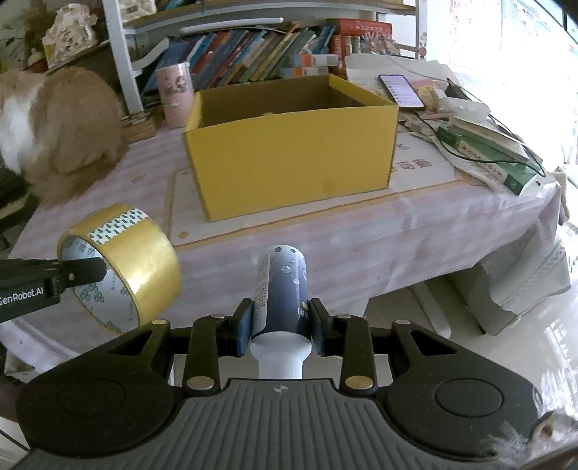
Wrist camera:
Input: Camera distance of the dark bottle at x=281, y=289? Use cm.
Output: approximately 12.9 centimeters
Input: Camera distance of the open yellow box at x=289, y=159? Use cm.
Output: approximately 27.8 centimeters
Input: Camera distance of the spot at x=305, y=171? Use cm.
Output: approximately 29.4 centimeters
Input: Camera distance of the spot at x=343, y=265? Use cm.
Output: approximately 33.4 centimeters
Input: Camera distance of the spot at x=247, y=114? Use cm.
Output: approximately 42.9 centimeters
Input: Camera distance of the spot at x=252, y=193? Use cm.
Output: approximately 29.9 centimeters
